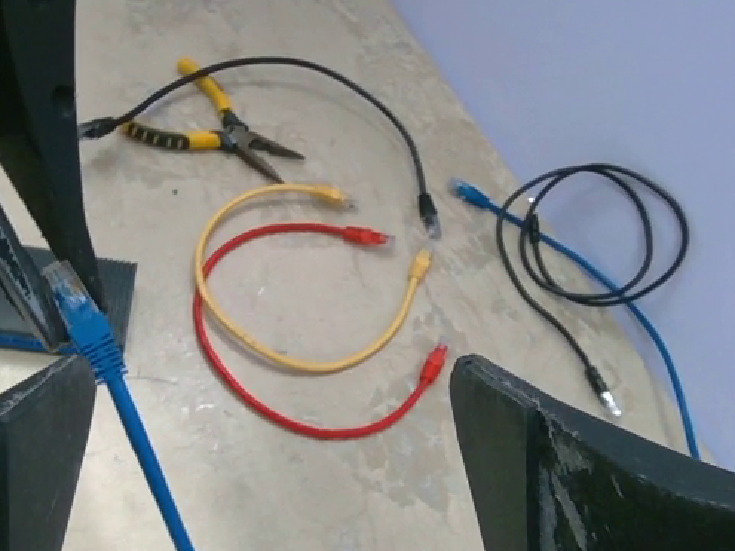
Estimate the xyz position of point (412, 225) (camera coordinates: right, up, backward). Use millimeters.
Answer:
(38, 45, -595)

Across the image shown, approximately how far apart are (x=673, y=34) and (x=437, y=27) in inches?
10.67

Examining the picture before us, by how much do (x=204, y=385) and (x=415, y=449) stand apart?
15.7cm

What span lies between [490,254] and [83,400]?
512 mm

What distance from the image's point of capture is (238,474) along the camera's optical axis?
0.401m

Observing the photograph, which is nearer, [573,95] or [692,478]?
[692,478]

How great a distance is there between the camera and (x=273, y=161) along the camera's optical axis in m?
0.571

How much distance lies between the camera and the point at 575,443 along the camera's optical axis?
3.76 inches

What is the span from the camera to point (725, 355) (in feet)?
1.854

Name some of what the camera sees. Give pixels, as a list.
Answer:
- red cable (314,432)
- yellow cable (262,345)

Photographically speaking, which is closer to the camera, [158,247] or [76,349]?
[76,349]

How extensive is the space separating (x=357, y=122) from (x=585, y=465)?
1.918ft

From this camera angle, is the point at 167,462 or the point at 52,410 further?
the point at 167,462

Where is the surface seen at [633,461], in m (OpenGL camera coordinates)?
(0.035, -0.025, -0.089)

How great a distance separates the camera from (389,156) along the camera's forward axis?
0.636m

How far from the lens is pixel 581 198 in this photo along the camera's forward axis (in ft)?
2.116

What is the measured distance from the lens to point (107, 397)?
0.393 metres

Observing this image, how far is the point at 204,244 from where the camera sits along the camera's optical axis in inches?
18.88
